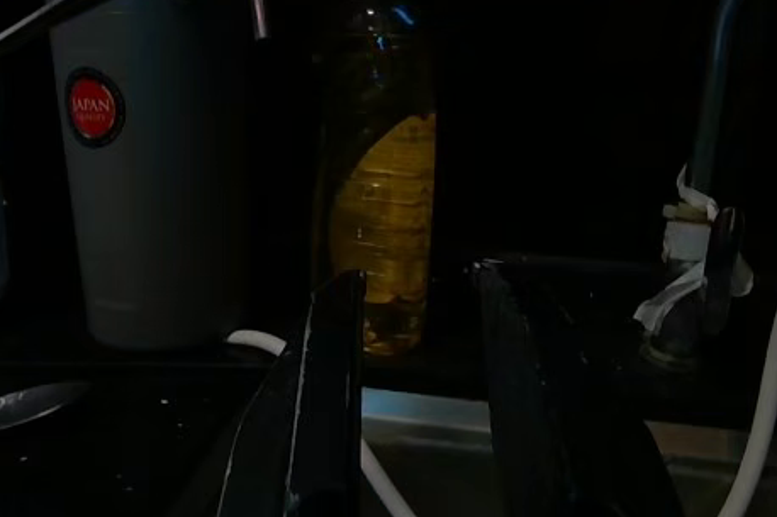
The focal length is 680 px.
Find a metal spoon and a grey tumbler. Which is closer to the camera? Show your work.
Metal spoon: pixel (17, 407), depth ≈ 34.9 cm
Grey tumbler: pixel (150, 66), depth ≈ 38.6 cm
Compare the depths: 34.9 < 38.6
Closer to the camera: metal spoon
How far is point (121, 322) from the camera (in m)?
0.424
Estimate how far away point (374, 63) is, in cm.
41.5
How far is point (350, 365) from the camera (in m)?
0.081
